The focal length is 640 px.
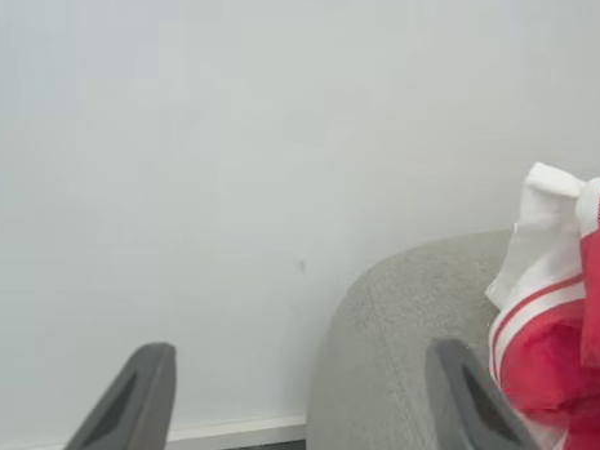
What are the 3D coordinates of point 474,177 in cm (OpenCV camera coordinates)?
(14.9, -4.0, 54.4)

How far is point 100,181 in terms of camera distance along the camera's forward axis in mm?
505

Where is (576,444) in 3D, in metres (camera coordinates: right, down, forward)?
(0.099, 0.079, 0.218)

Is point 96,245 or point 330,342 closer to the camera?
point 330,342

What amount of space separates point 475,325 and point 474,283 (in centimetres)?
4.0

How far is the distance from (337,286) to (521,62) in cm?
24.3

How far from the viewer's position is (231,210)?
532 millimetres

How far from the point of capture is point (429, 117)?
1.687ft

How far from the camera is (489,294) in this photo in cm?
33.3

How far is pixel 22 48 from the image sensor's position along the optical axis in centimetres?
45.3

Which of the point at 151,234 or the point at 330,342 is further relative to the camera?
the point at 151,234

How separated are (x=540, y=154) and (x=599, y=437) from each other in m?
0.366

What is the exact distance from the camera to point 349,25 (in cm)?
47.3

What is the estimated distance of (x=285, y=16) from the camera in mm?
466

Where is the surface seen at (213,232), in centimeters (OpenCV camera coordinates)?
(-7.3, 0.7, 53.9)

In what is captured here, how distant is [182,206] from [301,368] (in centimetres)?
20.8

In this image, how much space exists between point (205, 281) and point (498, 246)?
0.269 m

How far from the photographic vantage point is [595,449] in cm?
21.3

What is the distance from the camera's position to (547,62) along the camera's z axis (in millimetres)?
503

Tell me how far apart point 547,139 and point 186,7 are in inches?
12.09
